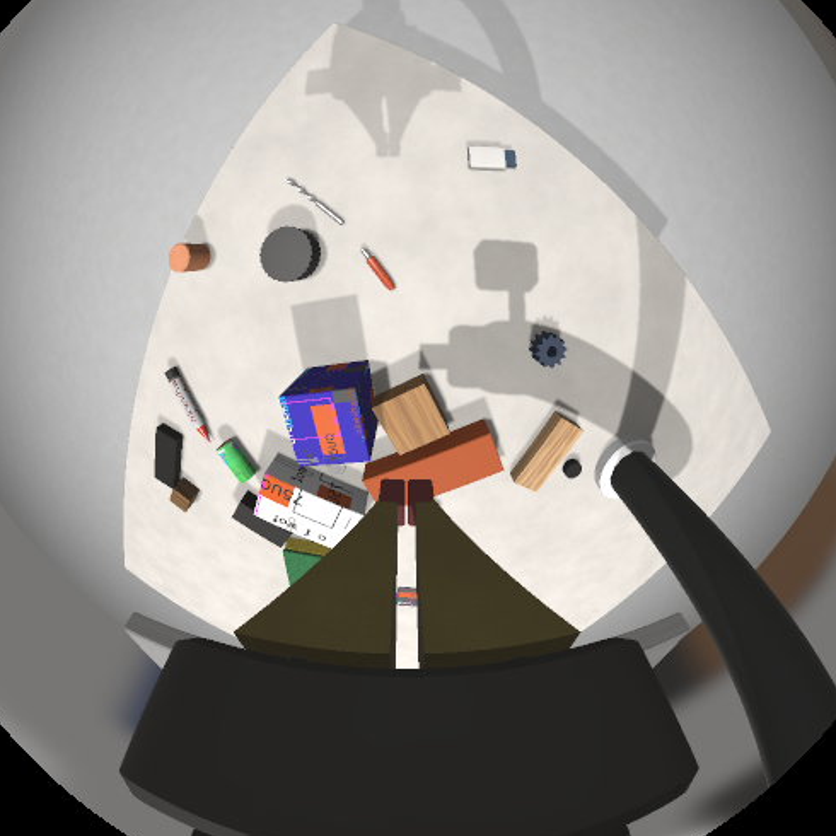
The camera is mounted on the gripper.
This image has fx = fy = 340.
Relative to the end effector, the gear @ [551, 352] falls on the right.
The TCP must translate sideways to align with the block @ [441, 461], by 3.3 centimeters to the right.
Looking through the camera, the drill bit @ [318, 203] is about 27.5 centimeters away.
In the photo, the drill bit @ [318, 203] is found to the left of the gripper.
